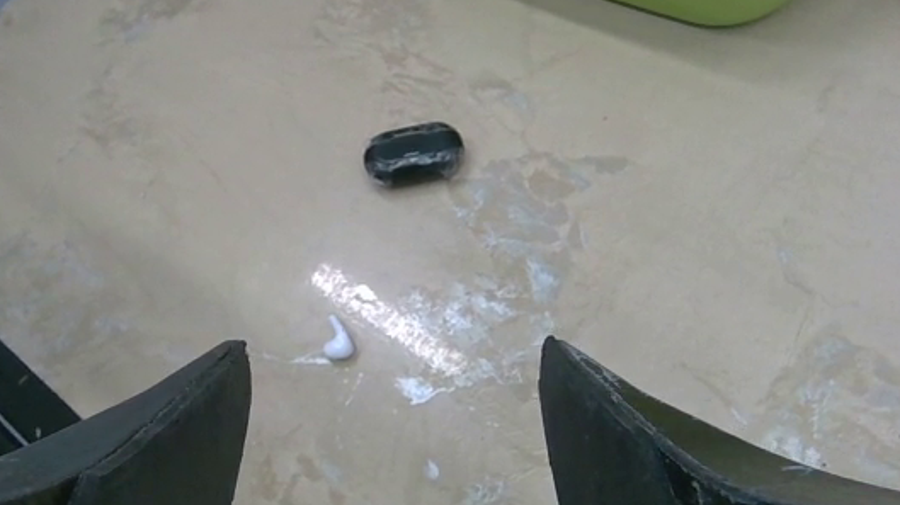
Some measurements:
how far is the small white stemmed plastic earbud near (341, 347) in front of gripper along the direction its pointing
[cm] Round it. Roughly 15 cm.
State the lateral offset of the small white stemmed plastic earbud near (341, 347) with respect to the gripper tips. [cm] Round it. Left by 3 cm.
